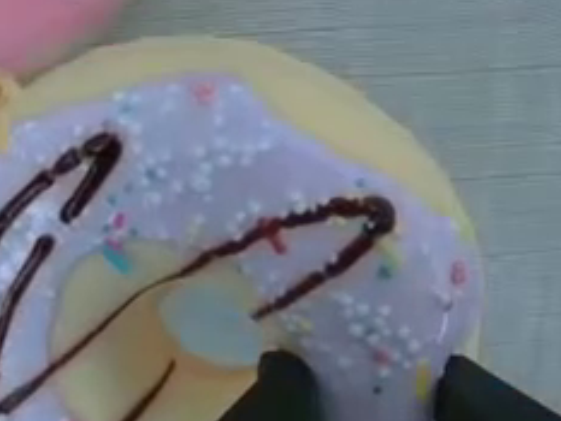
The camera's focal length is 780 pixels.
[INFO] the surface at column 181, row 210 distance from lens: 0.096 m.
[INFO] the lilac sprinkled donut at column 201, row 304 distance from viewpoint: 0.107 m.
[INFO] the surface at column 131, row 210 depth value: 0.098 m.
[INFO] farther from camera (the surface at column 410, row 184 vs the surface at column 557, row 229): The surface at column 557, row 229.
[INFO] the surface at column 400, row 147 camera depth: 0.101 m.
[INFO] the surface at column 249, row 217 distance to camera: 0.095 m.
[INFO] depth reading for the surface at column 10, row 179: 0.099 m.
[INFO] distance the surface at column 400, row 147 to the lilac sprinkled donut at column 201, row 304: 0.034 m.
